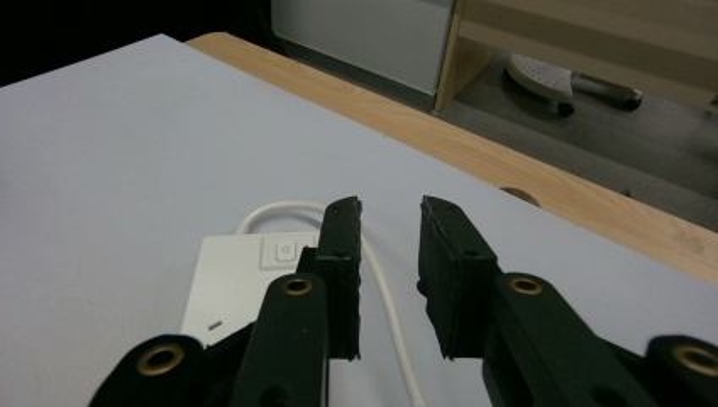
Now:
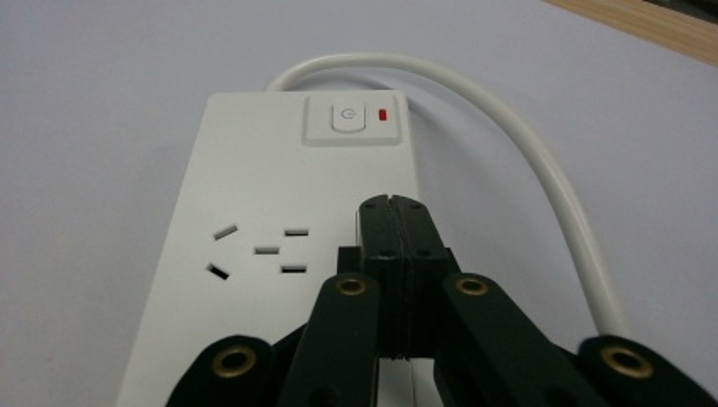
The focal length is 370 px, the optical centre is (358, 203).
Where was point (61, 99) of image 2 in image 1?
[99, 235]
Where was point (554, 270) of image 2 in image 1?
[405, 336]
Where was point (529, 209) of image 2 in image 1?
[395, 299]
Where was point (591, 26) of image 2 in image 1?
[450, 170]
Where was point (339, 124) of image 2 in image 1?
[280, 256]
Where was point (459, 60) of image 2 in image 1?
[363, 198]
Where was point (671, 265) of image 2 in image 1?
hidden
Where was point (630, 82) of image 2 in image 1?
[467, 210]
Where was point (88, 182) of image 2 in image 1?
[122, 294]
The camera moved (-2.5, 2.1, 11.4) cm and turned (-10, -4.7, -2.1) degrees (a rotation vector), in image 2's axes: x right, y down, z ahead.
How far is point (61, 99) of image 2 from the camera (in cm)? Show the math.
Match in image 1: (99, 235)
Lens distortion: small
Corrected for the turn = (99, 235) rotated by (10, 4.7, 2.1) degrees = (142, 162)
Parallax in x = 142 - 61 = 81 px
Pixels from centre = 142 - 358 = -216 px
Depth = (focal length × move right - pixels from centre × move ahead) / parallax = (370 × (-2.5) - (-216) × 11.4) / 81 = (-925 - (-2462.4)) / 81 = 1537.4 / 81 = 19.0 cm
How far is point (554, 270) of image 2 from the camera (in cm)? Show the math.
Match in image 1: (405, 336)
Lens distortion: small
Corrected for the turn = (405, 336) rotated by (10, 4.7, 2.1) degrees = (430, 270)
Parallax in x = 430 - 554 = -124 px
Pixels from centre = 430 - 358 = 72 px
Depth = (focal length × move right - pixels from centre × move ahead) / parallax = (370 × (-2.5) - 72 × 11.4) / (-124) = (-925 - 820.8) / (-124) = -1745.8 / (-124) = 14.1 cm
